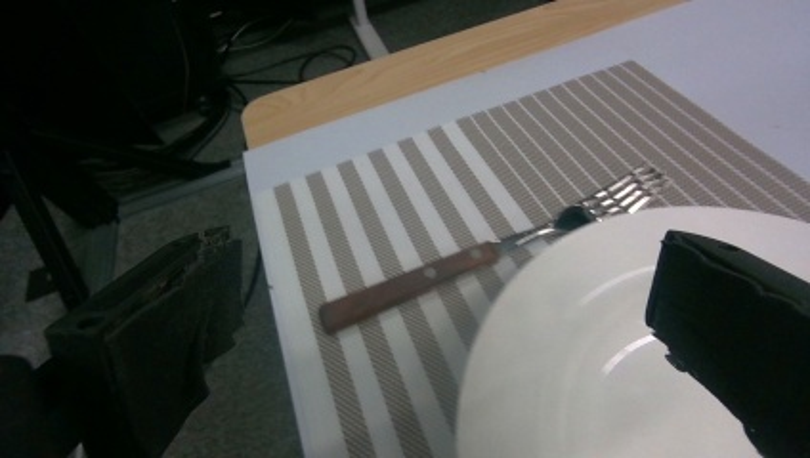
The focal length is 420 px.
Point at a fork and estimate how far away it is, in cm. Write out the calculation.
Pixel: (629, 195)
Edges: (323, 326), (664, 177)
Size in pixels = sqrt((664 - 323)**2 + (326 - 177)**2) = 372 px
Real size ~ 21.6 cm
Depth = focal length * real size / size in pixels = 420 * 21.6 / 372 = 24.4 cm
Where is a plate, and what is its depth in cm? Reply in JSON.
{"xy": [575, 392], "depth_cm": 17.1}
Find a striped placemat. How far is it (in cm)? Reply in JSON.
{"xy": [476, 180], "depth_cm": 26.3}
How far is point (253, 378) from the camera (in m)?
0.83
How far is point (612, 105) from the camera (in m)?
0.29
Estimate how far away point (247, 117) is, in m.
0.37
